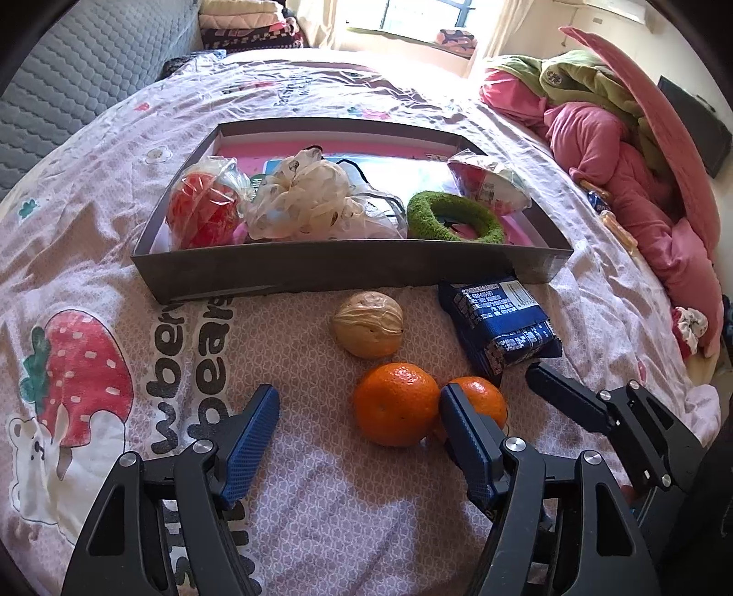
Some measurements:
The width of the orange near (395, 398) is 4 centimeters.
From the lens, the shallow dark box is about 14 centimeters away.
